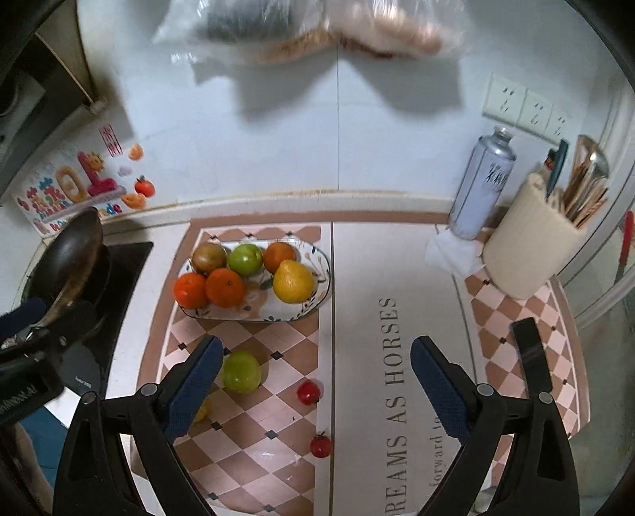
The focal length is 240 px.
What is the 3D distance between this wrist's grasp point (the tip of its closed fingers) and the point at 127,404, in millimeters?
99

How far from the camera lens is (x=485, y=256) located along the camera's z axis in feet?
1.345

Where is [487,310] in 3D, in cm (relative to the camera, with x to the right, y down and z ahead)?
(31.5, 7.4, 36.4)

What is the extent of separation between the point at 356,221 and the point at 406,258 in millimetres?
131

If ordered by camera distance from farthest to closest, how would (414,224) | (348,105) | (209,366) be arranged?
(414,224) > (348,105) > (209,366)

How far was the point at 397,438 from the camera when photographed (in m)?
0.267

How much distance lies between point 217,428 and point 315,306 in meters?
0.243

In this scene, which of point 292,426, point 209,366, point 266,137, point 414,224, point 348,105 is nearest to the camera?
point 209,366

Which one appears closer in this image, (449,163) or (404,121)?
(404,121)

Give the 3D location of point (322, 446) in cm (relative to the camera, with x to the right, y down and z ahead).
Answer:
(0.8, 22.3, 25.1)

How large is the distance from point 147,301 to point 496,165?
2.306 ft

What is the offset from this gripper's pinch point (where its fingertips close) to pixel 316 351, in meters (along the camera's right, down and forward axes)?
(0.000, 0.084, 0.223)

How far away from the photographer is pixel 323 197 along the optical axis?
49.1 cm

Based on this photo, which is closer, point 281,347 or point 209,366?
point 209,366

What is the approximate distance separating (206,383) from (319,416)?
0.867 ft

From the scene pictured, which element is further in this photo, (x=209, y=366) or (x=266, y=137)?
(x=266, y=137)

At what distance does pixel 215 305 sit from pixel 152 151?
0.348 m

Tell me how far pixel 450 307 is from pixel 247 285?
0.355 m

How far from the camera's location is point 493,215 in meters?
0.468

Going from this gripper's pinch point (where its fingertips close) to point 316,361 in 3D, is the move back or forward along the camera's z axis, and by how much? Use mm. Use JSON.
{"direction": "forward", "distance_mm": 214}

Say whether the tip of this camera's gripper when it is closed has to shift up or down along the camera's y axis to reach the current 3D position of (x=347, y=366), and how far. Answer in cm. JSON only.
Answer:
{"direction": "down", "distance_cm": 10.4}

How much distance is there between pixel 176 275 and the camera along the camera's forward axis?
0.444 m

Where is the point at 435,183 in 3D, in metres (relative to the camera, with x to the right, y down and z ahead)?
(0.257, -0.184, 0.457)

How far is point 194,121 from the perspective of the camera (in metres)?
0.344

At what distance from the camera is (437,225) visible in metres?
0.486

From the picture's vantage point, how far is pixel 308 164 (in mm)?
439

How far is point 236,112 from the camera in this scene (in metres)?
0.339
